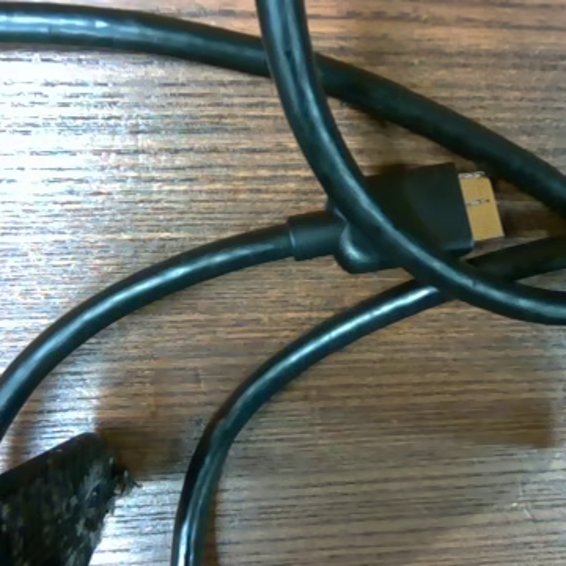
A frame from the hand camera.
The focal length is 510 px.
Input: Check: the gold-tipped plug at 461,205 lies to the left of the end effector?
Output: No.
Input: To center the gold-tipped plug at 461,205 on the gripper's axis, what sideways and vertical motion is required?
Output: Right: 1.7 cm; up: 4.8 cm.
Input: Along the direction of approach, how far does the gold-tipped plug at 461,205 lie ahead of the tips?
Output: 0.8 cm.
